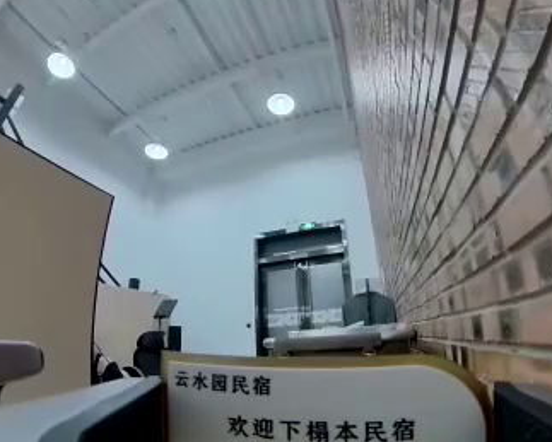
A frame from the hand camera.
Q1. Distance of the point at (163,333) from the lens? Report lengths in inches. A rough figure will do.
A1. 81 inches

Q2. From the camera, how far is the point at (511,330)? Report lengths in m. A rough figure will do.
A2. 0.23 metres

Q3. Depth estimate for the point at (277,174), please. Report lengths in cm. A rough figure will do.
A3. 560 centimetres

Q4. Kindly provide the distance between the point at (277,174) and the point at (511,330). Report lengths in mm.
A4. 5494 millimetres

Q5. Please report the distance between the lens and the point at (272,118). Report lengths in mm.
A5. 6026 millimetres

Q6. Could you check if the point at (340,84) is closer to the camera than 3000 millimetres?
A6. no

